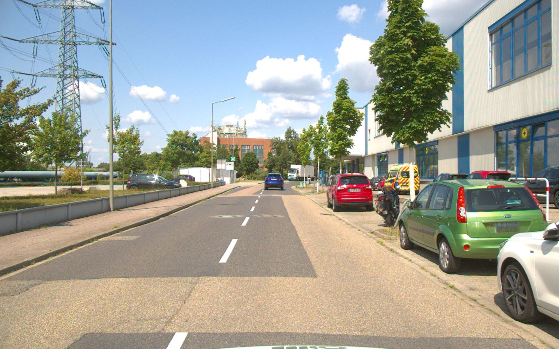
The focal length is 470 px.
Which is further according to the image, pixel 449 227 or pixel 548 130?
pixel 548 130

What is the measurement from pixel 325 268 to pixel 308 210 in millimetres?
14359

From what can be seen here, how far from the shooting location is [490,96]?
2603 centimetres

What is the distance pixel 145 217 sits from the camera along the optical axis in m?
17.3

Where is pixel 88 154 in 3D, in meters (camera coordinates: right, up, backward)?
(-9.22, 0.76, -22.21)

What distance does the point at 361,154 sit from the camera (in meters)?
66.6

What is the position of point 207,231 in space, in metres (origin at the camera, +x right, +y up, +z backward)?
(-2.15, -1.59, -13.13)

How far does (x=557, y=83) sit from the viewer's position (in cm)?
1971

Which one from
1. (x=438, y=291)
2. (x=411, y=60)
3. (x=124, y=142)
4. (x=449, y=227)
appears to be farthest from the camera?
(x=124, y=142)

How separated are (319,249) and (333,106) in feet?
54.1

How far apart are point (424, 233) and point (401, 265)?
2.69 ft

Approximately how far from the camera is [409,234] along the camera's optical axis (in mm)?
9920

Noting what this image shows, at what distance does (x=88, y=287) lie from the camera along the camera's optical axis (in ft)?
22.0

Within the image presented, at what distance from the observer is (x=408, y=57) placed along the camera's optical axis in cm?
1174

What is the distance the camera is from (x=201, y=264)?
820 cm

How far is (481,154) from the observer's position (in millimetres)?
27949

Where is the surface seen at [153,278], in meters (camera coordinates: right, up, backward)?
(-1.98, -1.55, -7.14)

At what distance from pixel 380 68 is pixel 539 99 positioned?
1202cm

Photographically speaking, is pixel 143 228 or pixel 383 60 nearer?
pixel 383 60

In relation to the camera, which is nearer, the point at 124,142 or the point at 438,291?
the point at 438,291

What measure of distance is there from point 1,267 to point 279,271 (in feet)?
15.4

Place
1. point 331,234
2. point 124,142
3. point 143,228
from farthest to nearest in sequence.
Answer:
point 124,142 → point 143,228 → point 331,234

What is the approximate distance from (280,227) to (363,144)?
5311 centimetres
